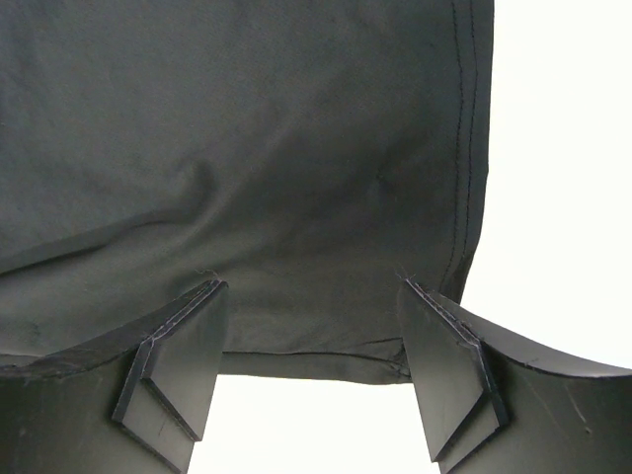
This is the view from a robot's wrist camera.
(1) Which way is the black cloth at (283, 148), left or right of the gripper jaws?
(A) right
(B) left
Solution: B
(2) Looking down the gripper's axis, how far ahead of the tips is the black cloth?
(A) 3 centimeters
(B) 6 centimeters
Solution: B
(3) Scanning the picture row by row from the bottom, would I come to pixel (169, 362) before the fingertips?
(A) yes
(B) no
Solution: A
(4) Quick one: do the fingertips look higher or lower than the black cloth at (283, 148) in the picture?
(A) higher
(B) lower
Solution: B
